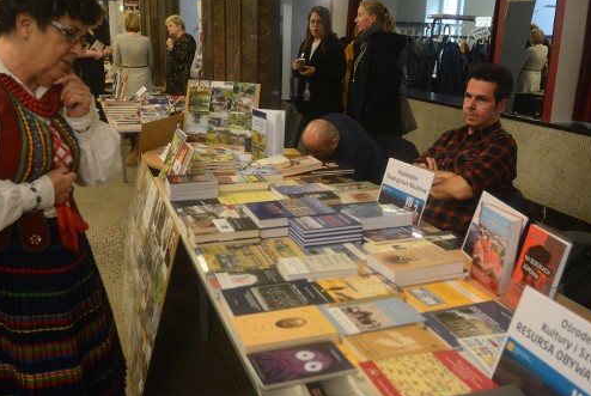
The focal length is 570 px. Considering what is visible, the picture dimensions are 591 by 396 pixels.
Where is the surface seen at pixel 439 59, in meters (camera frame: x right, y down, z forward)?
(1.84, -1.77, 7.24)

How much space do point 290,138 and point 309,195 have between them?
168 centimetres

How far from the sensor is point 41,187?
1448 mm

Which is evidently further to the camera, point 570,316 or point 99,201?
point 99,201

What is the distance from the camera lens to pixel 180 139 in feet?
8.38

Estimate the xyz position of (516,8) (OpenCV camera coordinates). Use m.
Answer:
(1.86, -1.60, 4.79)

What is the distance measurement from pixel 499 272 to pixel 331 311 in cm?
48

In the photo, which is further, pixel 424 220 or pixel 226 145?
pixel 226 145

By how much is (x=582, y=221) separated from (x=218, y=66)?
2.95 meters

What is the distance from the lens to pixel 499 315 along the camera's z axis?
1425mm

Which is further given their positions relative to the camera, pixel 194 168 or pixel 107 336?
pixel 194 168

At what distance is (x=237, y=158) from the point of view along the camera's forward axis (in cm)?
306

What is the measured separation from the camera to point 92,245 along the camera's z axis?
163 inches

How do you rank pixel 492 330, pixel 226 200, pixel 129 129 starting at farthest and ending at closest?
pixel 129 129
pixel 226 200
pixel 492 330

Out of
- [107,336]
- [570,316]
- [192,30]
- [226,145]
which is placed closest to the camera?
[570,316]

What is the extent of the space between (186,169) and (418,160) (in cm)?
111

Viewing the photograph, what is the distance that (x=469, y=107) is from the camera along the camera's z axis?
2425 millimetres

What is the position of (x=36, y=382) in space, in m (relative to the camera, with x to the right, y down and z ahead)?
(-0.71, 0.50, 1.55)

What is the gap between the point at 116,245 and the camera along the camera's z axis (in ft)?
13.7

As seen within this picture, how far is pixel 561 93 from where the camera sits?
4.50 meters

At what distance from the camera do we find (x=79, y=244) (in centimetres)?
165

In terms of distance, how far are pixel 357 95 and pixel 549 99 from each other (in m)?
1.53

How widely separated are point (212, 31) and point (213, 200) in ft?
6.38
